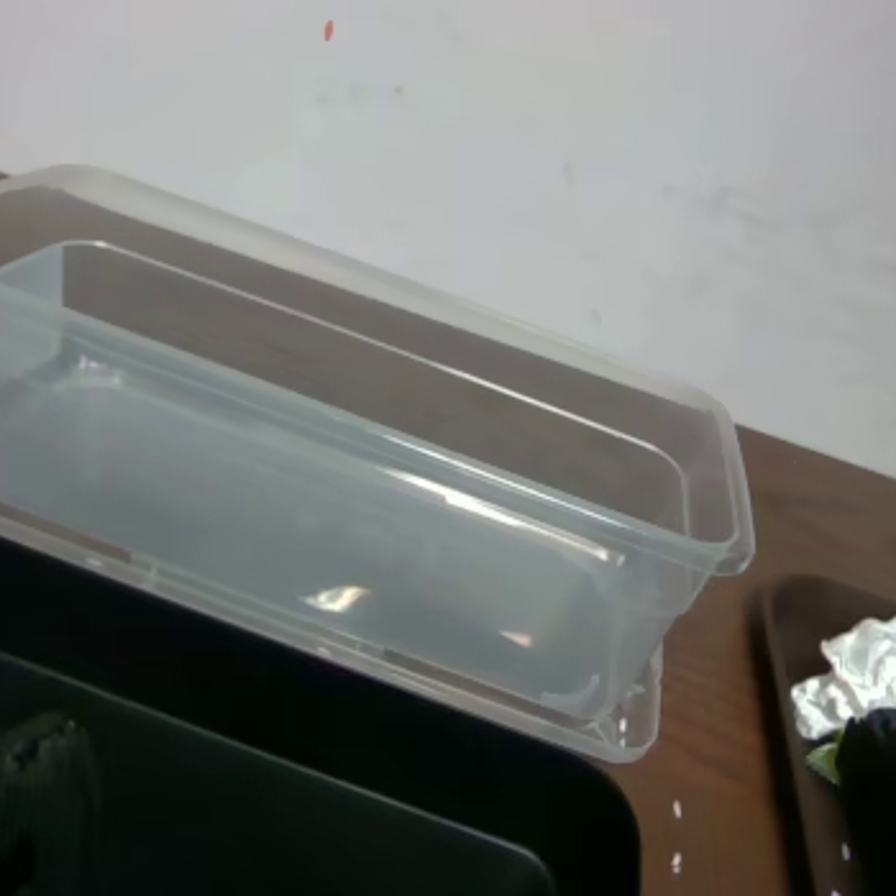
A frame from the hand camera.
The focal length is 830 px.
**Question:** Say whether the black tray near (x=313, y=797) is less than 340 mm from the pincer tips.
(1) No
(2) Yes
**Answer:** 2

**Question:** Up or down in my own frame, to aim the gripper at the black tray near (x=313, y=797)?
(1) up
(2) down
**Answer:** 2

